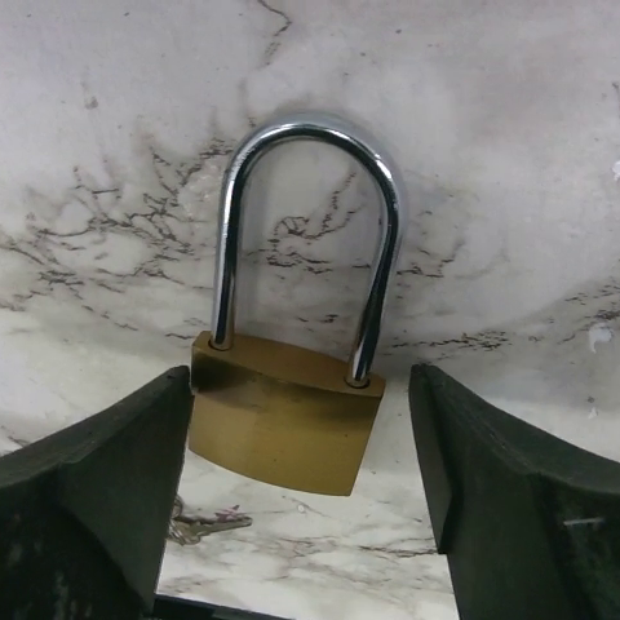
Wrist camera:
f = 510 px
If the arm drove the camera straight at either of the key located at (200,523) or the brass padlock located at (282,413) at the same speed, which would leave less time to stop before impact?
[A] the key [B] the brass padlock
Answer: [B]
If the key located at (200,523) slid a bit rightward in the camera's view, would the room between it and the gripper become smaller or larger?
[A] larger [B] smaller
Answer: [B]
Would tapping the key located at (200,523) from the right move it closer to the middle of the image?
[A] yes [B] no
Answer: [B]
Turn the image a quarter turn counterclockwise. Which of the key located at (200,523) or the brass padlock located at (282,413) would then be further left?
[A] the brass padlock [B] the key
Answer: [A]
